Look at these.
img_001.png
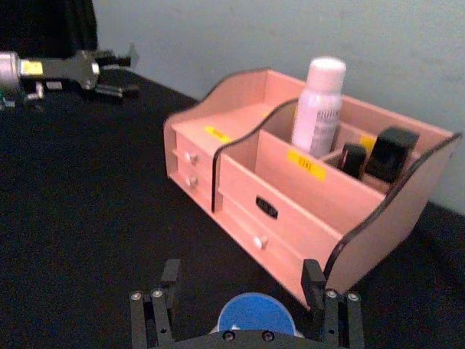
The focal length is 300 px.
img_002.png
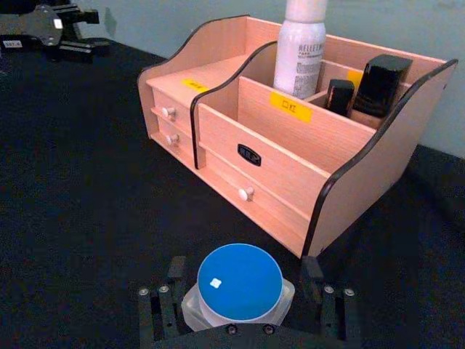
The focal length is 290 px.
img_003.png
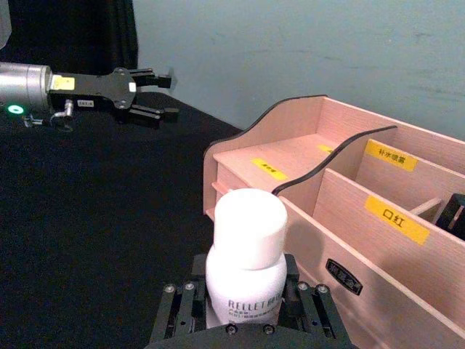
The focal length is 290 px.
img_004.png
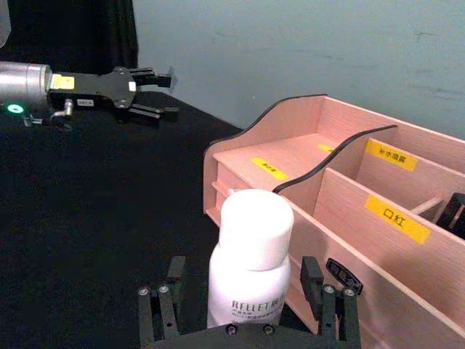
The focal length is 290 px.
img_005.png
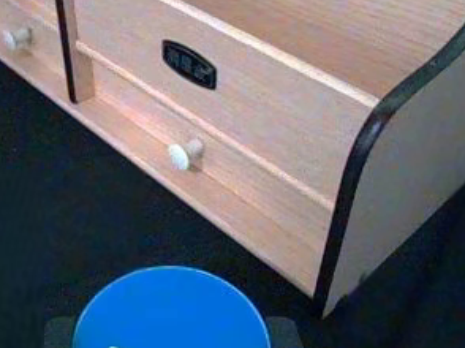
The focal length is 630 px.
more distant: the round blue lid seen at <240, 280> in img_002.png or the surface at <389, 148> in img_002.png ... the surface at <389, 148> in img_002.png
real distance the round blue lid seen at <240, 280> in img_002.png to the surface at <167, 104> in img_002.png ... 247 mm
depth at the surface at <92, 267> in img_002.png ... 247 mm
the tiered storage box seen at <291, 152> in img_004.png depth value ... 346 mm
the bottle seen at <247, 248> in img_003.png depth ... 120 mm
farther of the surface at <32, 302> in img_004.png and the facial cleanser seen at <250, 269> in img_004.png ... the surface at <32, 302> in img_004.png
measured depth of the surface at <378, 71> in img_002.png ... 218 mm
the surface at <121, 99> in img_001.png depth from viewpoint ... 418 mm
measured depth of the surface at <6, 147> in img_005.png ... 304 mm
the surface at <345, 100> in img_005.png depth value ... 198 mm
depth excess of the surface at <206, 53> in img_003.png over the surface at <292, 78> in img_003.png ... 162 mm
